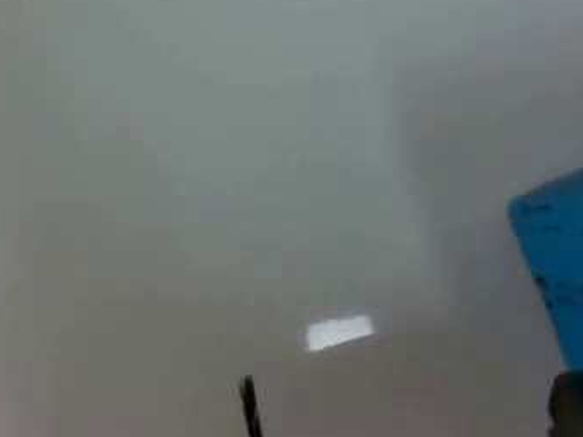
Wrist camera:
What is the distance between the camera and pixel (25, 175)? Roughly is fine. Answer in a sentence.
Pixel (25, 175) appears at a camera distance of 14 cm.
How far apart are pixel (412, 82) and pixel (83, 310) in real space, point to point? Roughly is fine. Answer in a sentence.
From pixel (412, 82) to pixel (83, 310) it is 6 cm.
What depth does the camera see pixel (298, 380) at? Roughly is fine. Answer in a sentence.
Looking through the camera, pixel (298, 380) is about 14 cm away.
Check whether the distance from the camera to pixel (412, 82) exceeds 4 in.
yes
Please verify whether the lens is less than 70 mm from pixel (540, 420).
no
